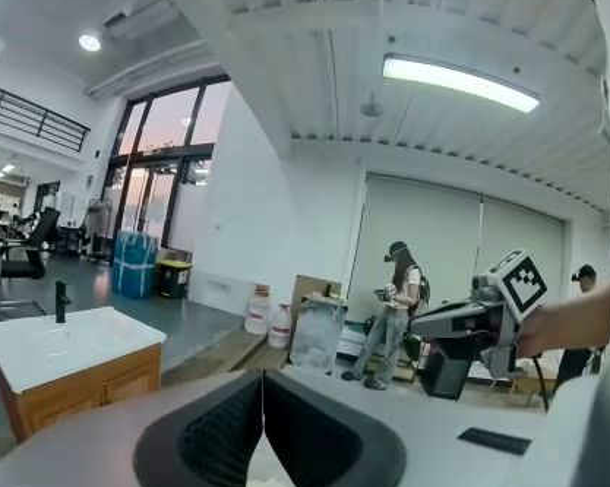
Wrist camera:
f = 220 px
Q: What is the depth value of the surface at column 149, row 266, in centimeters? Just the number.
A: 252.2
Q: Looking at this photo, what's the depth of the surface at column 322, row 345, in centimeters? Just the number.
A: 231.0
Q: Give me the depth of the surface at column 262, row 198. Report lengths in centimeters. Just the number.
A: 319.2
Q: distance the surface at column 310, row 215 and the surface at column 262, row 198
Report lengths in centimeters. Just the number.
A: 76.1
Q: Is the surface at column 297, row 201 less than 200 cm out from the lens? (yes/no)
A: No
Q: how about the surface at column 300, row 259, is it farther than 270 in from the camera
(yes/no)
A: No
